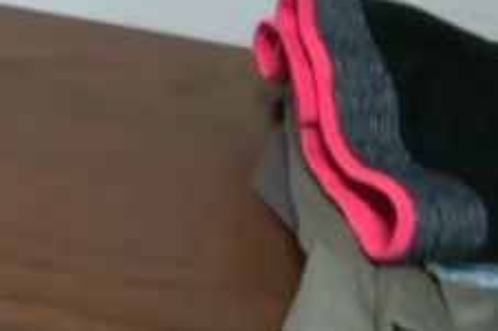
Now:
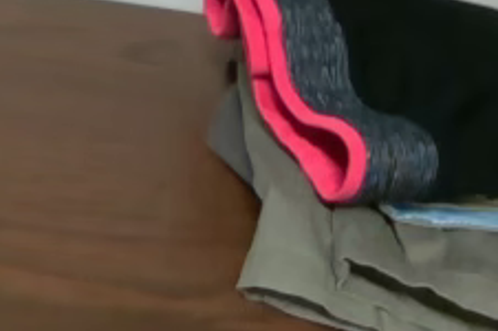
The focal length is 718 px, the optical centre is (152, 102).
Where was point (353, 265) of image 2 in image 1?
[398, 328]
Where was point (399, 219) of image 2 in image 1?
[446, 278]
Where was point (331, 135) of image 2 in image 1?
[379, 192]
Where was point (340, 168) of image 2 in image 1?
[387, 227]
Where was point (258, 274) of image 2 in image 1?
[301, 330]
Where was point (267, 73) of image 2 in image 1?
[316, 122]
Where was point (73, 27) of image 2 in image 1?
[122, 60]
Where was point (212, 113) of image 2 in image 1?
[258, 154]
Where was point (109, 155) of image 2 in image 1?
[154, 195]
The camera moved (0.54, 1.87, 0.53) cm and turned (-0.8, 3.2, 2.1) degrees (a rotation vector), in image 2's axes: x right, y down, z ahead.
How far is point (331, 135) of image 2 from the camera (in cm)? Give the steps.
Same point in image 1: (379, 192)
Lens distortion: small
With the camera's turn undone = (379, 192) rotated by (0.8, -3.2, -2.1) degrees = (338, 173)
Disparity in y = 173 − 135 = 38 px
Pixels from centre = 173 − 102 = 71 px
Depth = (focal length × move down − pixels from centre × move ahead) / disparity = (718 × 1.87 − 71 × 0.53) / 38 = (1342.66 − 37.63) / 38 = 1305.03 / 38 = 34.3 cm
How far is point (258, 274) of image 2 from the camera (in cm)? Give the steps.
Same point in image 1: (301, 330)
Lens distortion: small
With the camera's turn undone = (301, 330) rotated by (0.8, -3.2, -2.1) degrees = (267, 312)
Disparity in y = 312 − 274 = 38 px
Pixels from centre = 312 − 102 = 210 px
Depth = (focal length × move down − pixels from centre × move ahead) / disparity = (718 × 1.87 − 210 × 0.53) / 38 = (1342.66 − 111.3) / 38 = 1231.36 / 38 = 32.4 cm
